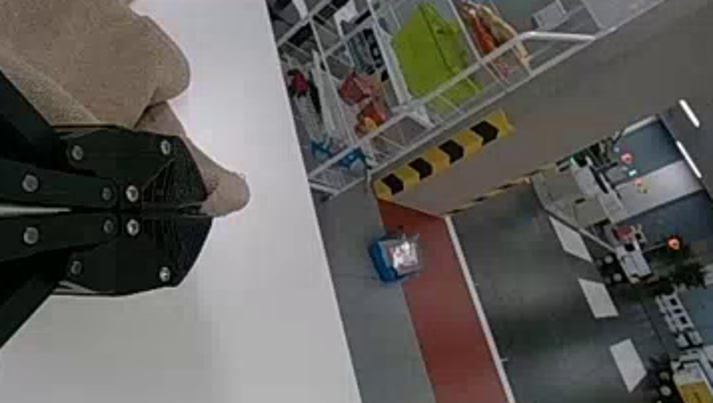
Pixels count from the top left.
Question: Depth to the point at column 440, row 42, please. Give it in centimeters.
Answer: Close to 153.7 centimeters.

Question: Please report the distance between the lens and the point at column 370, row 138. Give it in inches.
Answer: Somewhere near 64.1 inches.

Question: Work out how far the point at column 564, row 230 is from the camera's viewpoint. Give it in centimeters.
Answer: Around 654.9 centimeters.

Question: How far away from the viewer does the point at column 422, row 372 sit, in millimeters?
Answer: It's roughly 2022 millimeters from the lens.

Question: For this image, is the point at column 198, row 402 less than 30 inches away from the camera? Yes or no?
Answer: yes

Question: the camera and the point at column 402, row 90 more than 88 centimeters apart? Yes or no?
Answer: yes

